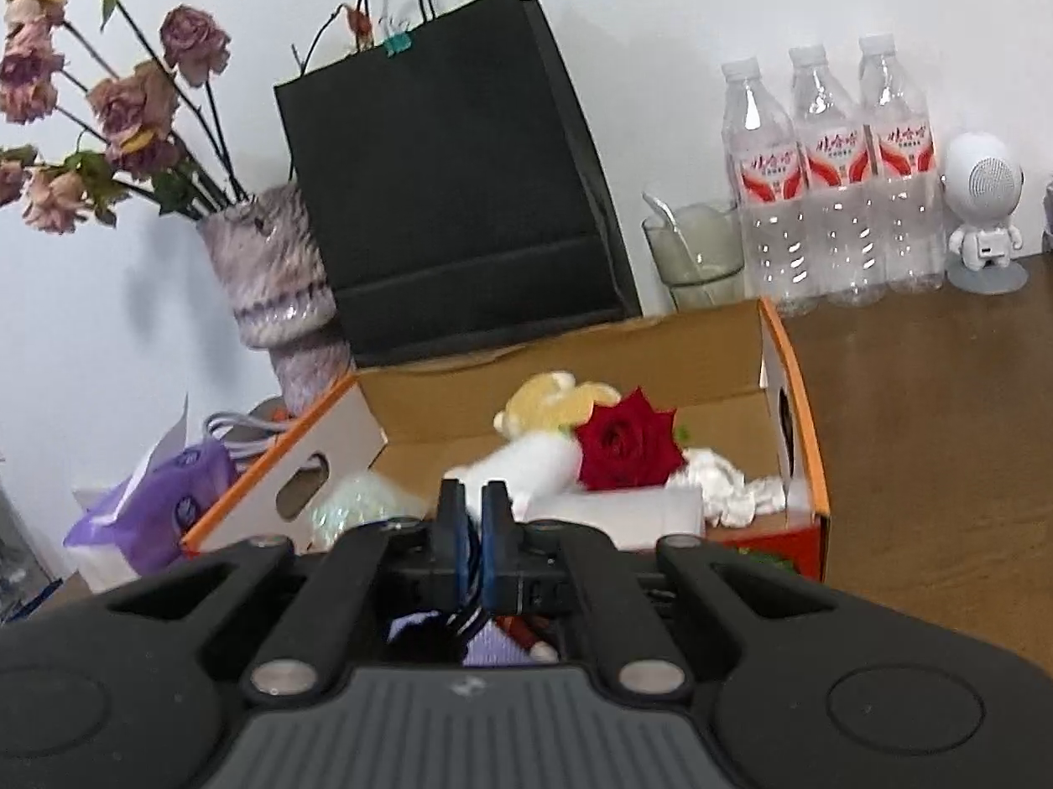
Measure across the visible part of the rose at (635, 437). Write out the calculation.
True size ~ 5.0 cm
Endpoints: (580, 443), (672, 434)
Apparent size = sqrt((672 - 580)**2 + (443 - 434)**2) = 92 px
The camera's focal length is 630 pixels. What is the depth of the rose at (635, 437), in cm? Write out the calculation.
Distance from the camera = focal length * true size / apparent size = 630 * 5.0 / 92 = 34.2 cm
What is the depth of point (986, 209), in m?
0.38
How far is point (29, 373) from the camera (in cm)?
107.6
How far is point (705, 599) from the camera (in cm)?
7.0
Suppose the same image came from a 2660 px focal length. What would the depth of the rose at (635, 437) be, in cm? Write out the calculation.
Distance from the camera = focal length * true size / apparent size = 2660 * 5.0 / 92 = 144.6 cm
